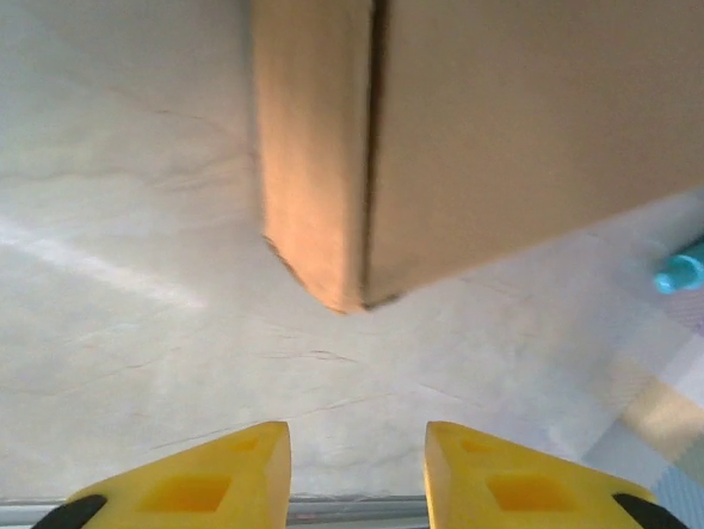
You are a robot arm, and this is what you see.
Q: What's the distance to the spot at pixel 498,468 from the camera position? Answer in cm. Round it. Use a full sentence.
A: The depth of the spot at pixel 498,468 is 7 centimetres.
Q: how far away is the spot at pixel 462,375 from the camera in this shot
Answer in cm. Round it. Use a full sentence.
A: Seen from the camera, the spot at pixel 462,375 lies at a depth of 31 centimetres.
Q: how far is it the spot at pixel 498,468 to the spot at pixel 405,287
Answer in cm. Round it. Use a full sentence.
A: Going straight from the spot at pixel 498,468 to the spot at pixel 405,287 covers 7 centimetres.
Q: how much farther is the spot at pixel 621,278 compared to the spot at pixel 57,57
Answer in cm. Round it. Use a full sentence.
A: The front-to-back separation from the spot at pixel 57,57 back to the spot at pixel 621,278 is 27 centimetres.
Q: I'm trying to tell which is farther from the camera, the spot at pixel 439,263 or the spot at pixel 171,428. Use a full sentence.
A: Out of the spot at pixel 439,263 and the spot at pixel 171,428, the one further from the camera is the spot at pixel 171,428.
